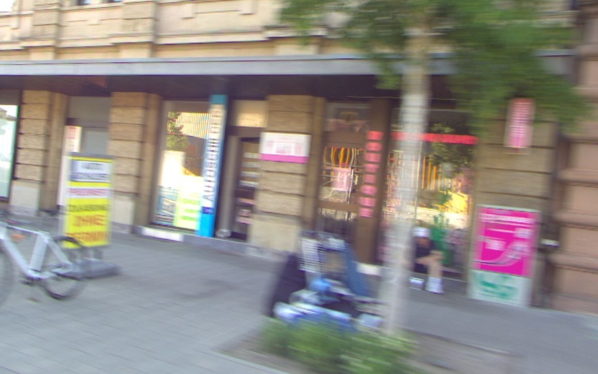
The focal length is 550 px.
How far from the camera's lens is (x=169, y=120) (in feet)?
42.5

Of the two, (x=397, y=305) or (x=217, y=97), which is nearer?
(x=397, y=305)

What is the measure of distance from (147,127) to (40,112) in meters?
3.26

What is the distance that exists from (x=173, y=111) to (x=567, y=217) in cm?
923

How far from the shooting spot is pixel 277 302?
6.17 metres

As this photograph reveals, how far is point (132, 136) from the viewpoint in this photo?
1215 cm

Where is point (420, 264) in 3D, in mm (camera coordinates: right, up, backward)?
(2003, -1269, -9811)

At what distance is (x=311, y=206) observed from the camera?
10.8 meters

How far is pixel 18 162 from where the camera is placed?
1342 cm

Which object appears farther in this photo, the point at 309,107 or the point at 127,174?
the point at 127,174

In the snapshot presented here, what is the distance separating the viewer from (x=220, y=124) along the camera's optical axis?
11.5 meters

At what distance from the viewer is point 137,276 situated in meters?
7.54

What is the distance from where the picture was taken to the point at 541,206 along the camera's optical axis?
926cm

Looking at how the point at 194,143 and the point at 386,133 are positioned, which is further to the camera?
the point at 194,143

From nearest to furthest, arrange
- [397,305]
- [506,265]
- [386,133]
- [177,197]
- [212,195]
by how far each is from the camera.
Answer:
[397,305], [506,265], [386,133], [212,195], [177,197]

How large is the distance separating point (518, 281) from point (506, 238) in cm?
64

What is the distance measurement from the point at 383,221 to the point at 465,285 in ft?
5.83

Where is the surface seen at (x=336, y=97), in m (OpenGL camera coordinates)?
(0.66, 1.62, -10.69)

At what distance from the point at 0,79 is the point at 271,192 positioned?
6847 mm

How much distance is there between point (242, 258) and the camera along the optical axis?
1036cm

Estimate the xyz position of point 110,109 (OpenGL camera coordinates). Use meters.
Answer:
(-4.61, 1.82, -13.08)

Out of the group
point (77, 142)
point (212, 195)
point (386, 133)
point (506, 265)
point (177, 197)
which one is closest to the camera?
point (506, 265)

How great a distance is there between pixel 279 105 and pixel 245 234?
274cm
